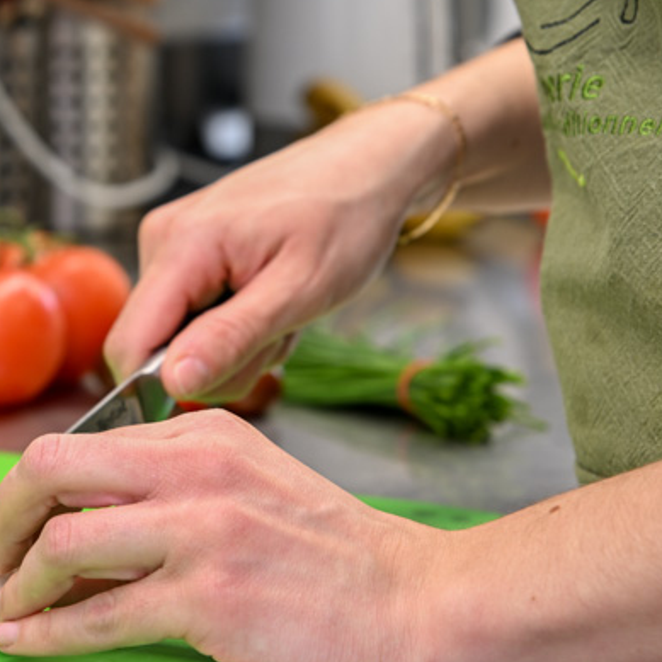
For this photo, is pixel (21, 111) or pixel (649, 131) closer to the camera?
pixel (649, 131)
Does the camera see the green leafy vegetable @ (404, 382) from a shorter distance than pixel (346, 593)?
no
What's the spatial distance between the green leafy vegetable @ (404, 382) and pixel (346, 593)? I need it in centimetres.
~39.3 centimeters
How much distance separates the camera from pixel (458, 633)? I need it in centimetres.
~102.0 centimeters
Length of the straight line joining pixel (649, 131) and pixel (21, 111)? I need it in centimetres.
~80.0 centimeters
